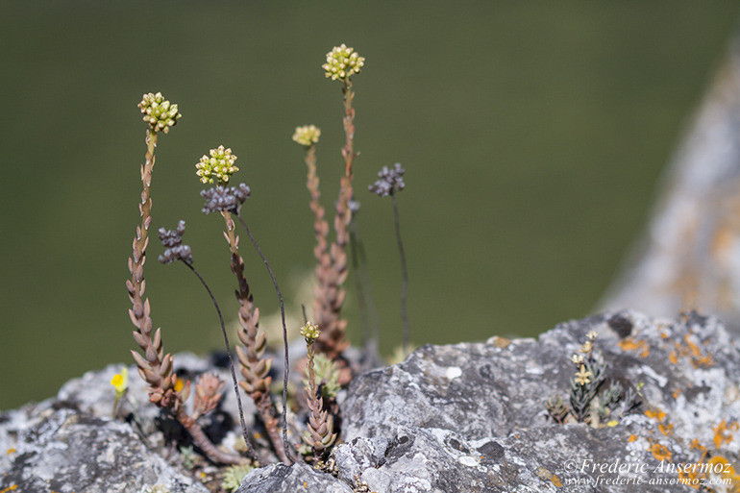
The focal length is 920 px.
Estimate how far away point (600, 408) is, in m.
0.418
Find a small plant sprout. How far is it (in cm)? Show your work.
Position in the image: (140, 306)
Endpoints: (143, 95), (215, 461)
Apparent size = √((215 - 143)² + (461 - 95)²) = 373 px
Physical size ≈ 15.8 cm
Distance = focal length · physical size / apparent size = 920 · 15.8 / 373 = 39.0 cm
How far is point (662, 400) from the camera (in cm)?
42.9
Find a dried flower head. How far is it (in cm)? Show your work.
Position in the image: (225, 198)
Endpoints: (203, 206), (251, 192)
Apparent size = √((251 - 203)² + (206 - 192)²) = 50 px
Physical size ≈ 2.0 cm
Distance = focal length · physical size / apparent size = 920 · 2.0 / 50 = 36.8 cm
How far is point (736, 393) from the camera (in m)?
0.438
